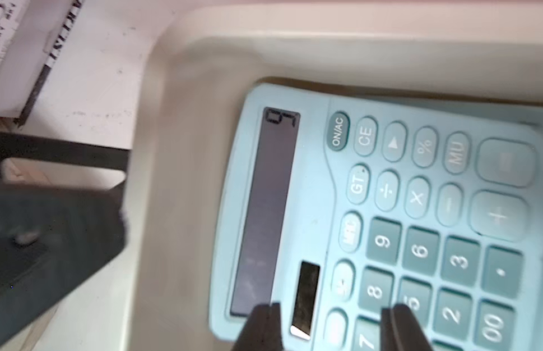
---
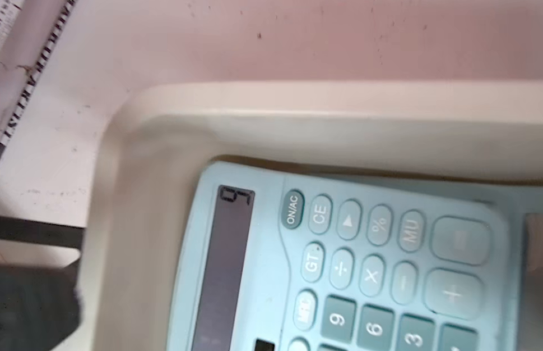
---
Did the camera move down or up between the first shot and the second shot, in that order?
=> up
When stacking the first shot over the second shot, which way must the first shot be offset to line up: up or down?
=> down
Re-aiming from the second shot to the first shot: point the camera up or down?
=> down
